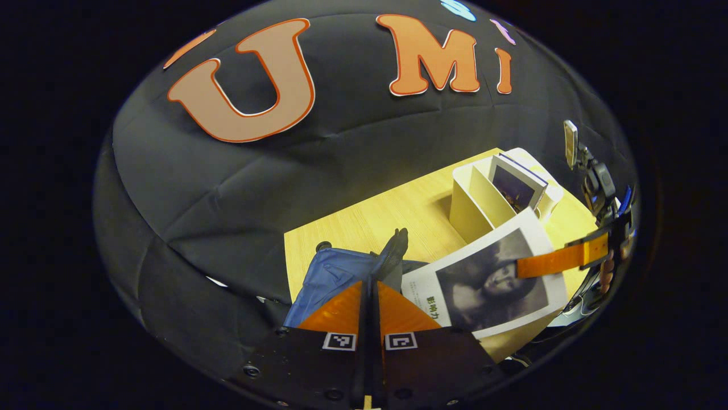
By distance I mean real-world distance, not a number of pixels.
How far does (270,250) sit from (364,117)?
25.35 inches

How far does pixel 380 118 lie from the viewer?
0.436 meters

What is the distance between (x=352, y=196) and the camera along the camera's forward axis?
67.3cm

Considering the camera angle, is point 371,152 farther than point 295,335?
Yes

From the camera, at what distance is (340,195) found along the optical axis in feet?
2.096

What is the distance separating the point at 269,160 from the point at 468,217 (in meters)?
0.561

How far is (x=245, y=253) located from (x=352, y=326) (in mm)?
672

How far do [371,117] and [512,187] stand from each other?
427mm

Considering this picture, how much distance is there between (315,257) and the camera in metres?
0.427

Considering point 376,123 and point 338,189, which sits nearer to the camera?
point 376,123

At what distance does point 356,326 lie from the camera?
8.0cm

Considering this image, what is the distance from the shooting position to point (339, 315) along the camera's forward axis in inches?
3.61

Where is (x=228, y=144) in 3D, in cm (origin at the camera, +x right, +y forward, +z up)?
(-32.6, 32.5, 17.6)

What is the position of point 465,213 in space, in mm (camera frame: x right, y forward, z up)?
(286, 451, -15)

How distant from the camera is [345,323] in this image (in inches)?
3.26

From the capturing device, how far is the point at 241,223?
50.5 cm

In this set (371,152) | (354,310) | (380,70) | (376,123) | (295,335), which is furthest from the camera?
(371,152)
